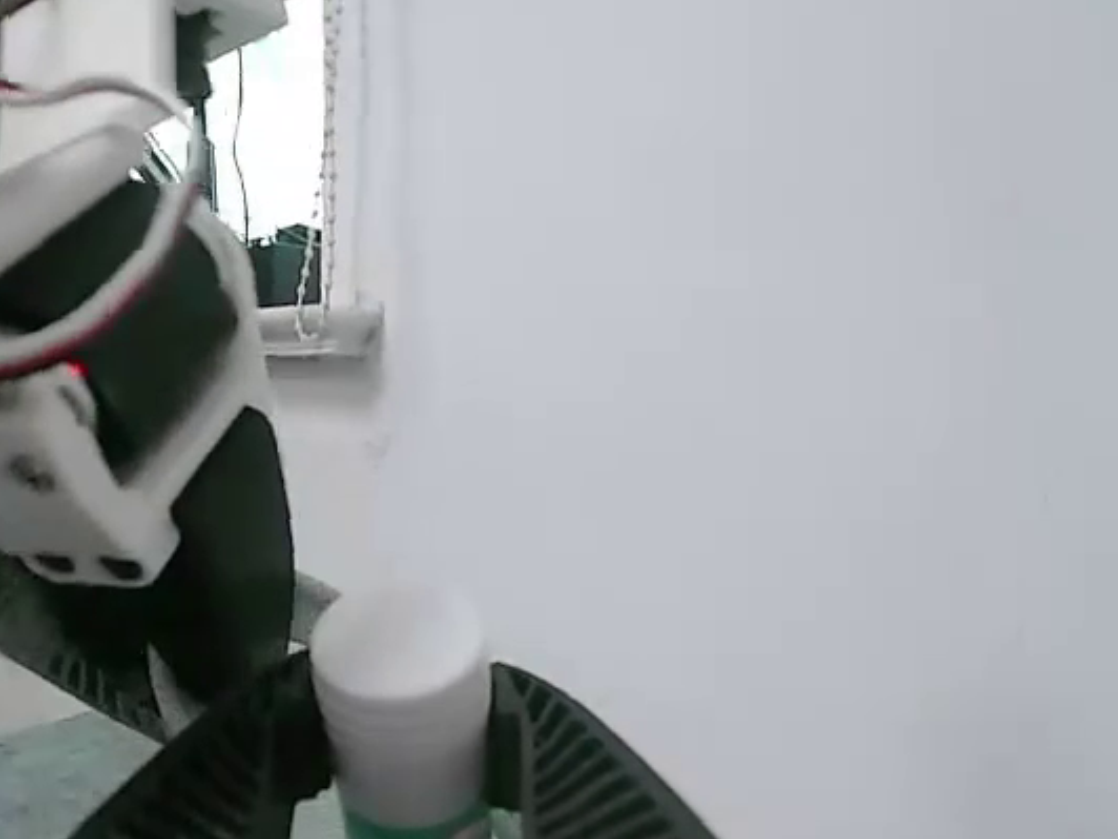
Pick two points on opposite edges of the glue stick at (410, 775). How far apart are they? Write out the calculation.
True size ≈ 1.8 cm
Edge pixels: (337, 784), (484, 768)
Size in the image = √((484 - 337)² + (784 - 768)²) = 148 px
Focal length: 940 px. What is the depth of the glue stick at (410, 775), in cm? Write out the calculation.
Depth = focal length · true size / size in the image = 940 · 1.8 / 148 = 11.4 cm
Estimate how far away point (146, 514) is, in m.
0.11
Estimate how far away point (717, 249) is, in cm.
45.1
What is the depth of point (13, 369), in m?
0.09
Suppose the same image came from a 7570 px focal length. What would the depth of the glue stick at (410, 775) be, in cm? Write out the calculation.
Depth = focal length · true size / size in the image = 7570 · 1.8 / 148 = 92.1 cm
